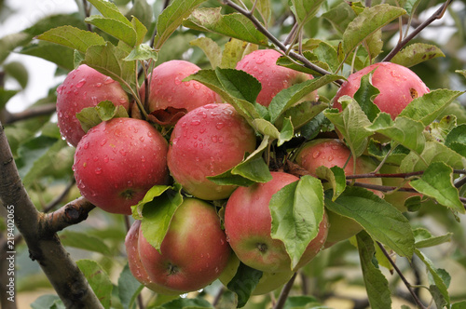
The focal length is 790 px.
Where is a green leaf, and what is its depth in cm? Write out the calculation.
Pixel: (297, 215)
Edge pixels: (290, 268), (305, 176)
Size in the image = sqrt((305 - 290)^2 + (268 - 176)^2) = 93 px
True size: about 6.6 cm
Distance = focal length * true size / size in the image = 790 * 6.6 / 93 = 56.1 cm
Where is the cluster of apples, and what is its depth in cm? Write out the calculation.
Pixel: (199, 158)
Edge pixels: (74, 167), (378, 181)
Size in the image = sqrt((378 - 74)^2 + (181 - 167)^2) = 304 px
True size: about 24.1 cm
Distance = focal length * true size / size in the image = 790 * 24.1 / 304 = 62.6 cm
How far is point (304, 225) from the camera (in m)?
0.551
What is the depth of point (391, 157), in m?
0.606
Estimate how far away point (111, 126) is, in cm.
62.9
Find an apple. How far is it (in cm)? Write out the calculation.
Pixel: (339, 159)
Edge pixels: (326, 139), (350, 235)
Size in the image = sqrt((350 - 326)^2 + (235 - 139)^2) = 99 px
True size: about 8.0 cm
Distance = focal length * true size / size in the image = 790 * 8.0 / 99 = 63.8 cm
